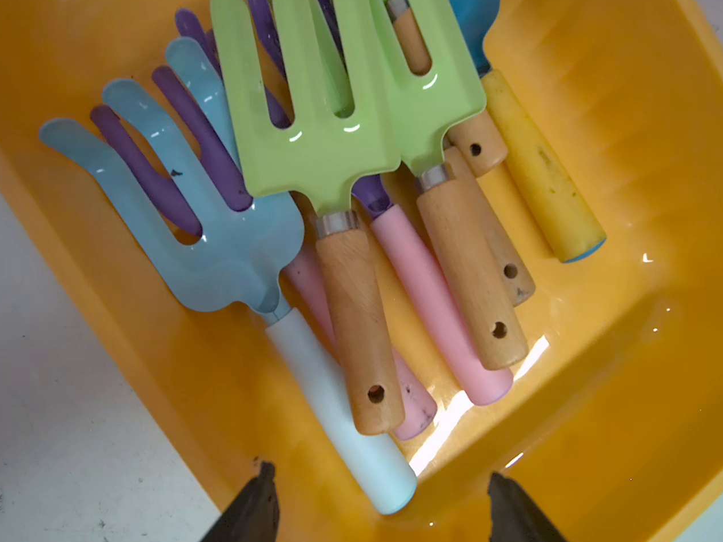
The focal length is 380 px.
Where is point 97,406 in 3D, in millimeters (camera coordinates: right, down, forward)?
(-128, 62, 191)

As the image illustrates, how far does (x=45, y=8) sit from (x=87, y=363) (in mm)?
156

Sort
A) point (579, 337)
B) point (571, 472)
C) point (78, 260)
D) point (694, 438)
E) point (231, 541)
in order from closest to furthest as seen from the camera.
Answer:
point (231, 541), point (78, 260), point (694, 438), point (571, 472), point (579, 337)

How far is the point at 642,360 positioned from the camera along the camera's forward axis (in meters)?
0.197

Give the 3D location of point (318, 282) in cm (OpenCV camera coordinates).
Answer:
(-1.9, 0.5, 17.8)

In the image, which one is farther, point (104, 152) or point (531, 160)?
point (531, 160)

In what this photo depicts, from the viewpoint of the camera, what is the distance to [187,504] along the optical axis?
0.192 meters

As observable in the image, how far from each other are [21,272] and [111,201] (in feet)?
0.233

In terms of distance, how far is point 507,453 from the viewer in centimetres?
19.9

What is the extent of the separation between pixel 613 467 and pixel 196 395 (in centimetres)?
17.8

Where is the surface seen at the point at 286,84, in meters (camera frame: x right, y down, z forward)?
(-0.036, -0.085, 0.191)

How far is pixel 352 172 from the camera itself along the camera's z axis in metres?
0.172

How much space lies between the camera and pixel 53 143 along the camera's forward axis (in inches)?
5.92

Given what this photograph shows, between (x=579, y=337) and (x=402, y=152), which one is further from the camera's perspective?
(x=579, y=337)

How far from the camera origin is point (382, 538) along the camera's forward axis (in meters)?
0.179

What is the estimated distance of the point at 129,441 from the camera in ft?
0.628

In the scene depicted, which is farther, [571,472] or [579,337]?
[579,337]

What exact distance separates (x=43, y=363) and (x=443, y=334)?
19.4 centimetres

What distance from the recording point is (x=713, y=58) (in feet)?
0.489

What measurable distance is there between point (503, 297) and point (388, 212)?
63mm

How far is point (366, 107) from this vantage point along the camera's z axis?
0.171m

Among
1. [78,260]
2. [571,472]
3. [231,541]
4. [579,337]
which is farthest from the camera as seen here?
[579,337]

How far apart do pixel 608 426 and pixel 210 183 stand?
0.215 meters
